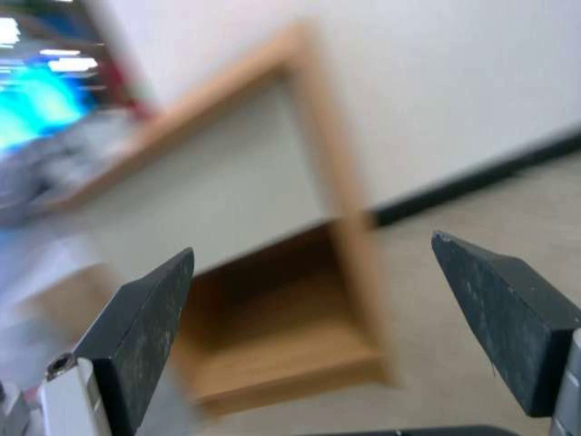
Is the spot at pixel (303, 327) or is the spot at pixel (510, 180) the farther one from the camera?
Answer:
the spot at pixel (510, 180)
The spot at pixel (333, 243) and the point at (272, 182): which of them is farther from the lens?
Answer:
the spot at pixel (333, 243)
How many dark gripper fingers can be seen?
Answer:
There are two dark gripper fingers.
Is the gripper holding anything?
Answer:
No, the gripper is open and there is nothing between its fingers.
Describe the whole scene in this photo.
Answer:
The view is tilted and blurry, showing a light wooden frame or shelf unit with an open lower compartment beside a pale wall and a beige floor. A dark strip runs along the bottom of the wall, and there is a bright blue glow and some unclear clutter at the left. Two dark gripper fingers reach in from the lower left and right.
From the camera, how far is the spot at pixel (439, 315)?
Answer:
approx. 0.577 metres
